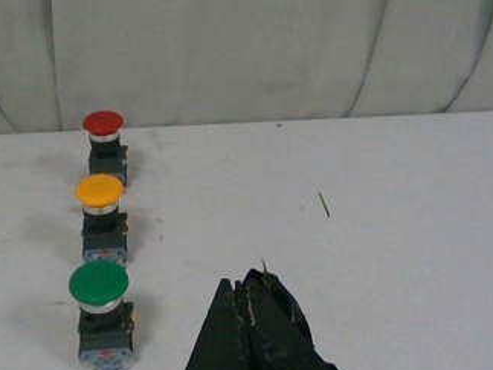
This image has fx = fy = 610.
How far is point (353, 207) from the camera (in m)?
0.571
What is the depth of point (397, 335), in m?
0.444
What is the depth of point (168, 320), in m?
0.461
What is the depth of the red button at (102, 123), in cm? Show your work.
Actual span ~ 3.8 cm
Edges: (83, 123), (122, 123)
Span in the image = 122 - 83 = 39 px
Distance = focal length * actual span / span in the image = 610 * 3.8 / 39 = 59.4 cm
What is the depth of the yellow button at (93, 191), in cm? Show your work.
Actual span ~ 3.6 cm
Edges: (77, 191), (122, 191)
Span in the image = 122 - 77 = 45 px
Distance = focal length * actual span / span in the image = 610 * 3.6 / 45 = 48.8 cm
